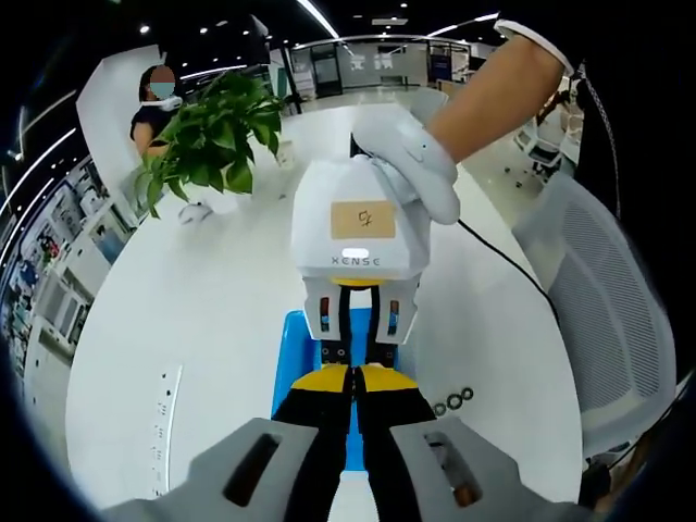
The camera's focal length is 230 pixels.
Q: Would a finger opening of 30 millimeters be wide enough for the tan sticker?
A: yes
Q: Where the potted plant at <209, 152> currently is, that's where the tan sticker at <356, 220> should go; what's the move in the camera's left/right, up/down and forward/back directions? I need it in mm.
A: 279 left; 197 up; 253 forward
